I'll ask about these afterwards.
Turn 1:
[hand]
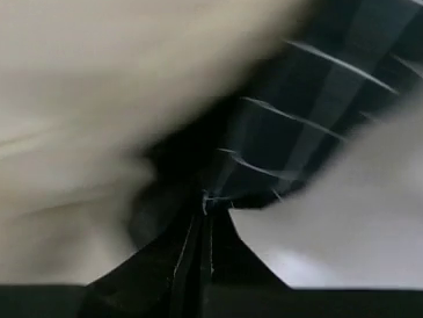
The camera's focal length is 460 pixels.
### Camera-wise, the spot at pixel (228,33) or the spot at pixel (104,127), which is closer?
the spot at pixel (228,33)

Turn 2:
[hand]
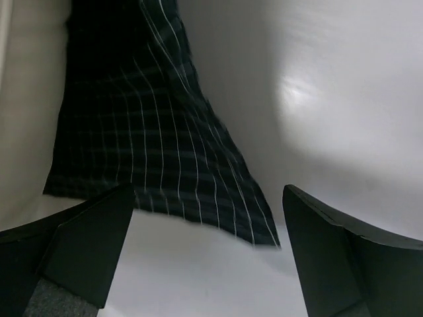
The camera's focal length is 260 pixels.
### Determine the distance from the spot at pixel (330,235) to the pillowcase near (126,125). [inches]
7.2 in

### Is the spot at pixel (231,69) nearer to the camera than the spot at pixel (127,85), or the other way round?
the spot at pixel (231,69)

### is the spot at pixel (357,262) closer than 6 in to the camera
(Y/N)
Y

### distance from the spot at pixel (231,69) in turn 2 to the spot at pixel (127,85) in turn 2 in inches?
3.4 in

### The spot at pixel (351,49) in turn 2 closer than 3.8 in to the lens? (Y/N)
N

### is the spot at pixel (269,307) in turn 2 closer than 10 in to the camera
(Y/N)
Y

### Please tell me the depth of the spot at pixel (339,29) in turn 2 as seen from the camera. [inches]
5.6 in

